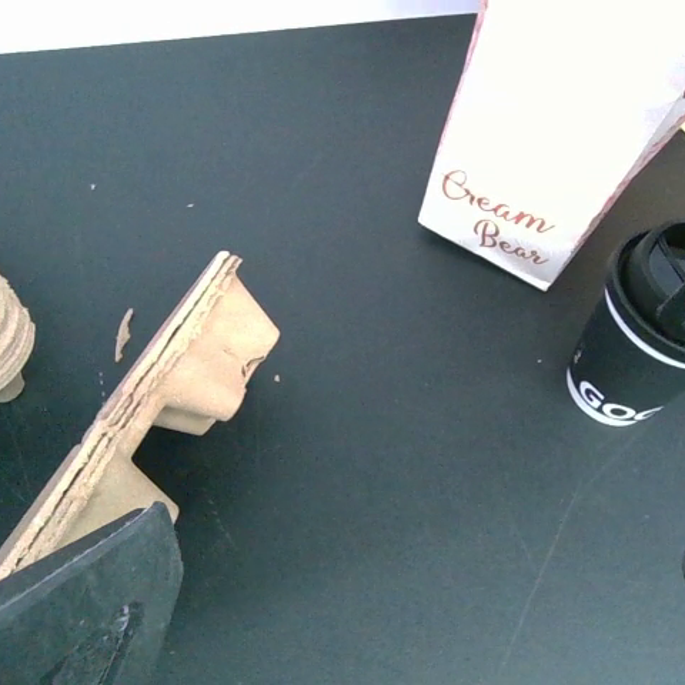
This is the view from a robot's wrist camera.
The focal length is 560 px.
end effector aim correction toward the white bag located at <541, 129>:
6.2 centimetres right, 4.5 centimetres up
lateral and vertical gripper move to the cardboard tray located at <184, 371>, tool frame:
11.7 centimetres left, 5.3 centimetres down
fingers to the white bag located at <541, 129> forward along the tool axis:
27.8 centimetres
